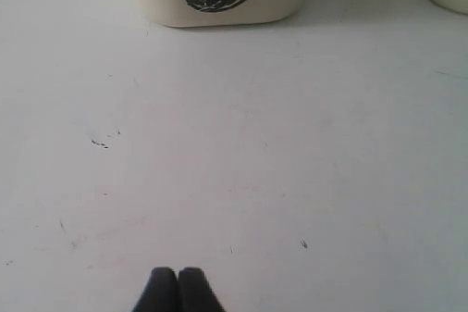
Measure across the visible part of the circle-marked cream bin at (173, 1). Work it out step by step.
Actual size ≈ 14.3 cm
Edges: (140, 2), (301, 2)
Apparent size = 301 − 140 = 161 px
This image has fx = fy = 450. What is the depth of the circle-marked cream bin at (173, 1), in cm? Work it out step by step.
Distance = focal length × actual size ÷ apparent size = 450 × 14.3 ÷ 161 = 40.0 cm
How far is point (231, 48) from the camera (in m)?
0.388
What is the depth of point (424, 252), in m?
0.247
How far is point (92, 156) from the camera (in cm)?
30.5
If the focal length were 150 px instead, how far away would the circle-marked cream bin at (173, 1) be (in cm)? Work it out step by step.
Distance = focal length × actual size ÷ apparent size = 150 × 14.3 ÷ 161 = 13.3 cm
